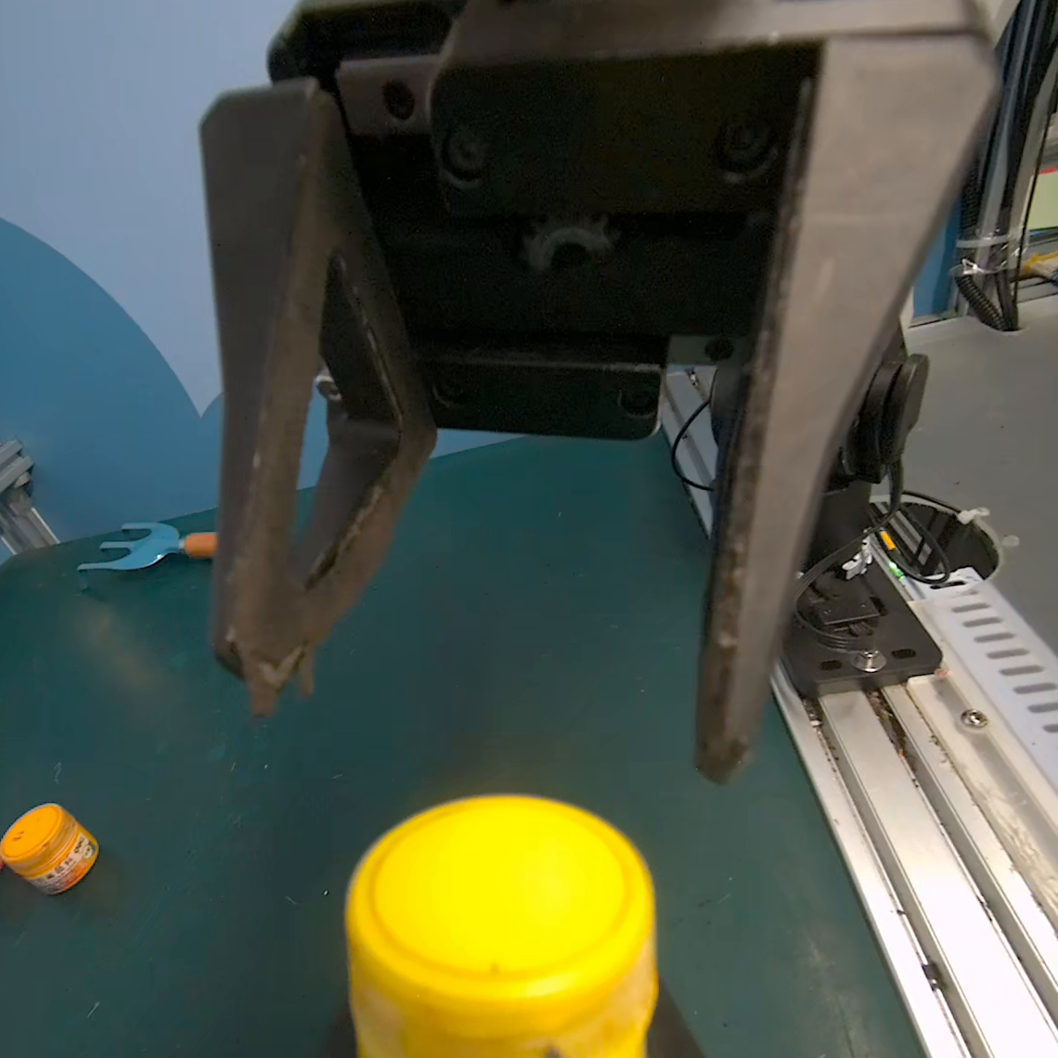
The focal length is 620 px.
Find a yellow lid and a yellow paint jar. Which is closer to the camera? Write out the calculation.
Yellow lid: pixel (501, 896), depth ≈ 6.7 cm
Yellow paint jar: pixel (49, 850), depth ≈ 31.8 cm
Depths: 6.7 < 31.8
Answer: yellow lid
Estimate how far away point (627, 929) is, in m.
0.064
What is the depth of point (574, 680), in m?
0.359
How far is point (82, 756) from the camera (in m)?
0.402
